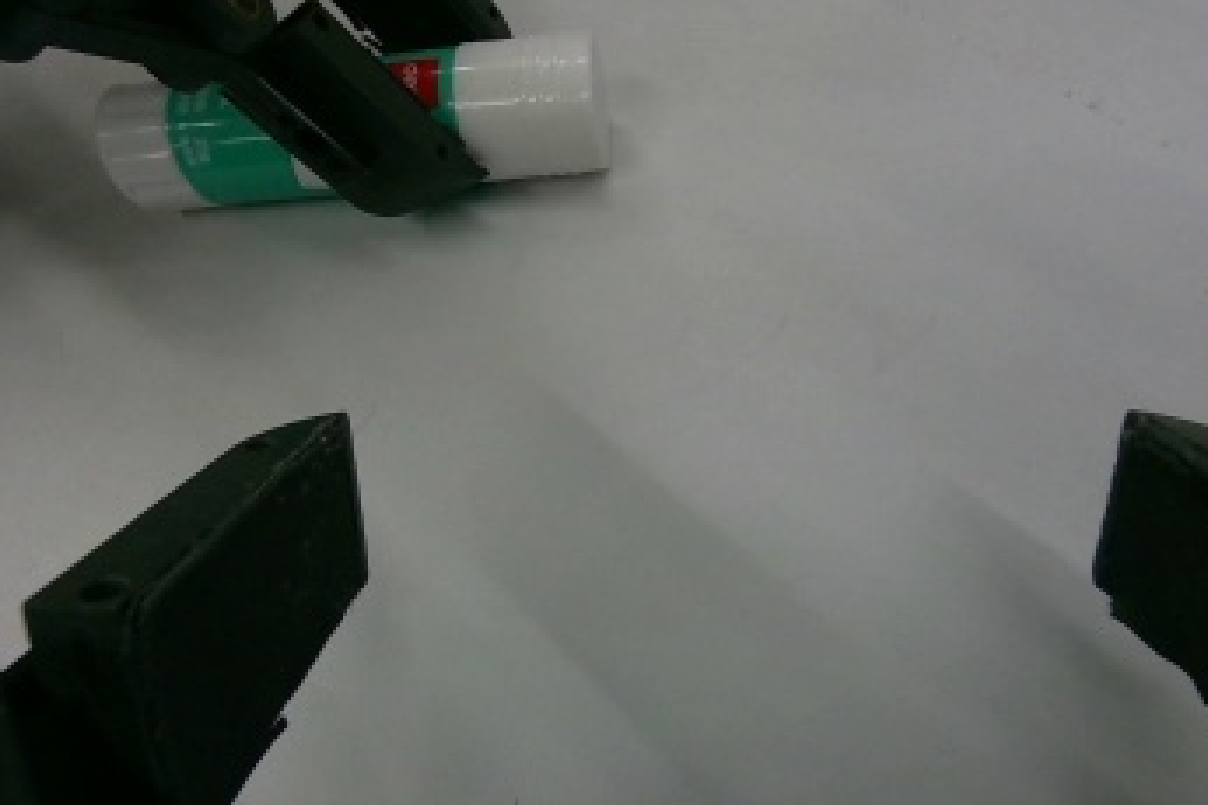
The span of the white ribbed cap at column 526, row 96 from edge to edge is 3 centimetres.
